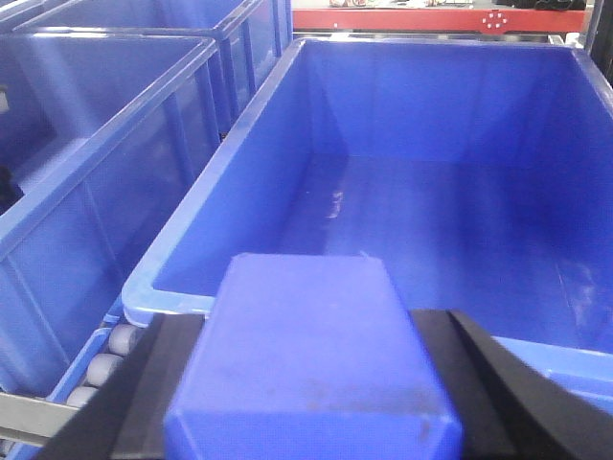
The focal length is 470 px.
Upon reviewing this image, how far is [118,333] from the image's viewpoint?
1.578 feet

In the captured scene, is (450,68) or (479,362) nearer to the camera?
(479,362)

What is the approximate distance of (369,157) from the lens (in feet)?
2.292

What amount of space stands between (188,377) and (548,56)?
2.064 ft

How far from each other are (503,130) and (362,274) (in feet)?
1.963

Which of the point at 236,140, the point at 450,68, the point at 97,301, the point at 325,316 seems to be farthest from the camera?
the point at 450,68

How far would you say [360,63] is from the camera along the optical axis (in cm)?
62.7

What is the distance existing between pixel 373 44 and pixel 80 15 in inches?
22.46

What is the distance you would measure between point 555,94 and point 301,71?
1.036ft

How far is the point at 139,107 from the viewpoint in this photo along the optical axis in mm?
490

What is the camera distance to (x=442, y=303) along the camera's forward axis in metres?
0.480

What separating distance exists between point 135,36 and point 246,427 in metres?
0.714

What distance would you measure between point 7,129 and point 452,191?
66.2cm

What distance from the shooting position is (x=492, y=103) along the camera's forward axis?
0.620 metres

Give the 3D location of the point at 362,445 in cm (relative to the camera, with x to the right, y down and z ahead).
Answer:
(0.7, 3.0, 6.2)

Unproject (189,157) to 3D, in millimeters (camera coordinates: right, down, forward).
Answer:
(-150, -72, 607)

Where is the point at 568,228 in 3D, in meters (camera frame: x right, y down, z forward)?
(0.272, 0.015, 0.499)

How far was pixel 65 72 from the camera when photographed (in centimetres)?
73.2

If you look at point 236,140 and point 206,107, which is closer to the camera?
point 236,140

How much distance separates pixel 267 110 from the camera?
1.588ft

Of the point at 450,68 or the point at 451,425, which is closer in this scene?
the point at 451,425

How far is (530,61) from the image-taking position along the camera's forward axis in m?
0.583

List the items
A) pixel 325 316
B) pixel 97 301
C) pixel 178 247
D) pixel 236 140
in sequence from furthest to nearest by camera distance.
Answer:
pixel 97 301
pixel 236 140
pixel 178 247
pixel 325 316
